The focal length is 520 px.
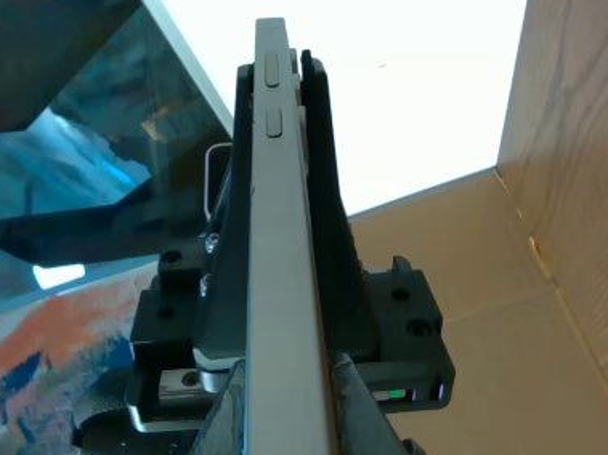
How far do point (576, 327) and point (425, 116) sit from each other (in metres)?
0.38

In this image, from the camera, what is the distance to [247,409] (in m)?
0.07

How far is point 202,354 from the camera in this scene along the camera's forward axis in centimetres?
13.4

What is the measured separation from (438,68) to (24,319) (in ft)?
2.84

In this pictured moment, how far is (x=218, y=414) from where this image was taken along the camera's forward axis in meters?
0.07

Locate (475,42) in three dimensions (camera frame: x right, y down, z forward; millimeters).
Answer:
(195, -212, 596)

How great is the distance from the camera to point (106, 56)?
0.53 m

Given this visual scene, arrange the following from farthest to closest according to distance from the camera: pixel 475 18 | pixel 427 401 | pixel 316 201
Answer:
1. pixel 475 18
2. pixel 427 401
3. pixel 316 201

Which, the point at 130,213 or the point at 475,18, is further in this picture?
the point at 130,213

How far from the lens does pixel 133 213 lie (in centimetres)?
82.3

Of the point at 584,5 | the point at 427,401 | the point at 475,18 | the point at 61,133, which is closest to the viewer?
the point at 427,401

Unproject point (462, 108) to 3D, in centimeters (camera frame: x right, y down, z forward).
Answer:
(21.2, -16.1, 70.4)

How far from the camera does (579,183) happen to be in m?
0.59

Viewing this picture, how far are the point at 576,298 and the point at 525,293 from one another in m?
0.08

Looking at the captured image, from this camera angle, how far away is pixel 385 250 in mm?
878

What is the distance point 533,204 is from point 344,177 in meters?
0.28

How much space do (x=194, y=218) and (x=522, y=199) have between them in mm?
521

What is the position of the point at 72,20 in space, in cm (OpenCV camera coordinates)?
(-22.3, -20.1, 48.4)

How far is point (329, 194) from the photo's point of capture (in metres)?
0.12

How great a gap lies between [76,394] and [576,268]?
2.665ft

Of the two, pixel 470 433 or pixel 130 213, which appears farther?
pixel 130 213

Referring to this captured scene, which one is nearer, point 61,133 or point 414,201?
point 61,133

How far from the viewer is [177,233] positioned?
2.989ft
